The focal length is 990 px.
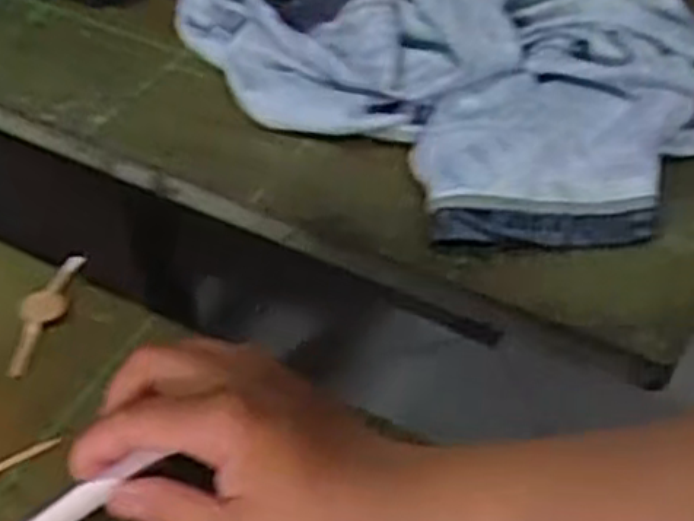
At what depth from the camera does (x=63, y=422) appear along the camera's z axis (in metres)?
0.376

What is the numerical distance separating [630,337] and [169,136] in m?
0.249

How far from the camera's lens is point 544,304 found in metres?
0.473

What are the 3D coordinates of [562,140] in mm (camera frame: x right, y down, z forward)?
(100, -56, 490)

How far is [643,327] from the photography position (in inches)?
17.98

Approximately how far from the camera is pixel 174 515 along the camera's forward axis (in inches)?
13.08

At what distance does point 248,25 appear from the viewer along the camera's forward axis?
551 millimetres

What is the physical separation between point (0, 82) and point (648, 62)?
1.156ft

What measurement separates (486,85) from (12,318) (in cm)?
25.8

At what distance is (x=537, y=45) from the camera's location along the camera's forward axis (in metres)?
0.536

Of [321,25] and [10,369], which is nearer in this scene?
[10,369]

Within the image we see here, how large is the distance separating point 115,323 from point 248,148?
0.139 metres

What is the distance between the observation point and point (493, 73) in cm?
51.5

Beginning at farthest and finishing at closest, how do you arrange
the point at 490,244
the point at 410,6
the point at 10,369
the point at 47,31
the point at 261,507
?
the point at 47,31 → the point at 410,6 → the point at 490,244 → the point at 10,369 → the point at 261,507

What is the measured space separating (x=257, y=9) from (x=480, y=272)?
7.96 inches

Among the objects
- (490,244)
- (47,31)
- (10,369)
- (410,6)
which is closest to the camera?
(10,369)

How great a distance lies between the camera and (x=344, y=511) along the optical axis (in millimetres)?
320

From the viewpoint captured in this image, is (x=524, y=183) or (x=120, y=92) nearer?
(x=524, y=183)

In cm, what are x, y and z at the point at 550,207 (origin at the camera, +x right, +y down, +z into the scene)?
(9.4, -2.5, 48.7)

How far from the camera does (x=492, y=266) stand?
18.62 inches

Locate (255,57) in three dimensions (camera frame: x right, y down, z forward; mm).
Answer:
(-50, -110, 536)

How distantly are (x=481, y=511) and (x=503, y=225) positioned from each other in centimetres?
17.8

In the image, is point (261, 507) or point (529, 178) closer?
point (261, 507)
